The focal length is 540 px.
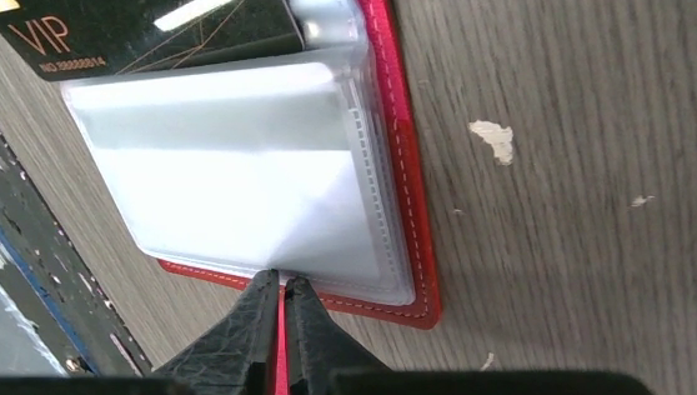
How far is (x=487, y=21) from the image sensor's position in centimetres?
9.7

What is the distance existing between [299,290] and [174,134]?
4.9 cm

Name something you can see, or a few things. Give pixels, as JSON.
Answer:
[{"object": "clear pocket", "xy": [255, 164]}]

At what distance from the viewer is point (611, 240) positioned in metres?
0.108

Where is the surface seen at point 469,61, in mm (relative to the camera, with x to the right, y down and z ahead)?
(21, -24, 102)

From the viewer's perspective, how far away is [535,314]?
0.126 metres

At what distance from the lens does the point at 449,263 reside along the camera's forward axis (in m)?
0.130

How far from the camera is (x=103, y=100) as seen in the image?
136mm

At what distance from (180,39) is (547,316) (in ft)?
0.333

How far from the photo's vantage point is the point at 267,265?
14.1cm

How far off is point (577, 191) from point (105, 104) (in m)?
0.113

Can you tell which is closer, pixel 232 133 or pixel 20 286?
pixel 232 133

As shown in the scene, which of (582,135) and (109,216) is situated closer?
(582,135)

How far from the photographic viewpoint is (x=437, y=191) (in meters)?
0.120

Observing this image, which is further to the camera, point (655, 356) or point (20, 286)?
point (20, 286)

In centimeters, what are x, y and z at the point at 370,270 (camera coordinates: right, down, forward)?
(0.5, 1.7, 12.7)

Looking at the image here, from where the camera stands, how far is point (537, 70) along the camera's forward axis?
9.7 centimetres
